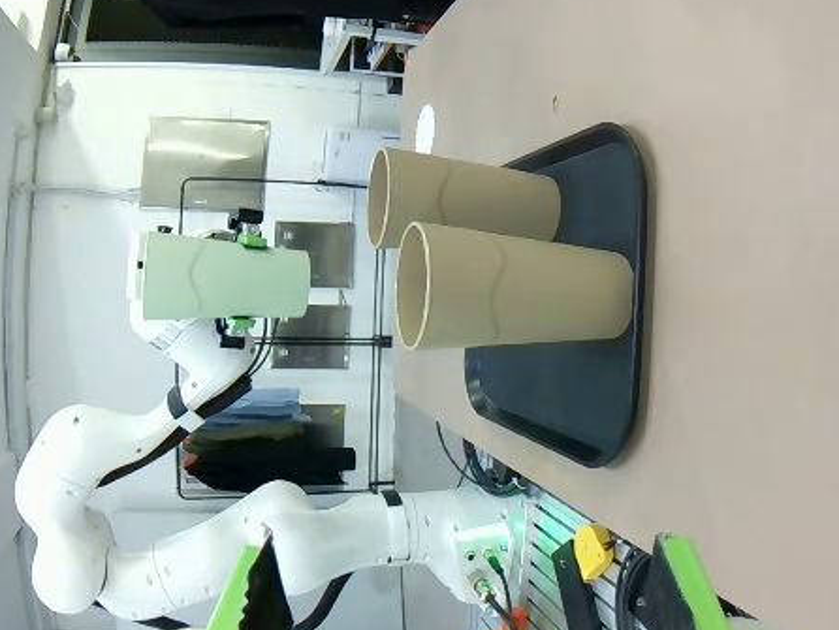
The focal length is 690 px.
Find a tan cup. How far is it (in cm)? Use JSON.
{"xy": [412, 187], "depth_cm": 55.2}
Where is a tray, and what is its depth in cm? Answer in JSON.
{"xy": [567, 395], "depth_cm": 57.6}
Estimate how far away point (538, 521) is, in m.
0.947
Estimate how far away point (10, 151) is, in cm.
342.2
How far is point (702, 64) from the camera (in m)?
0.394
